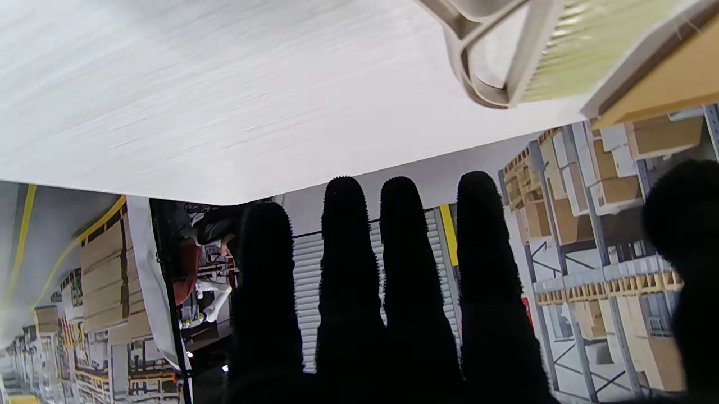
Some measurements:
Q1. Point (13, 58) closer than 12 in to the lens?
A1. Yes.

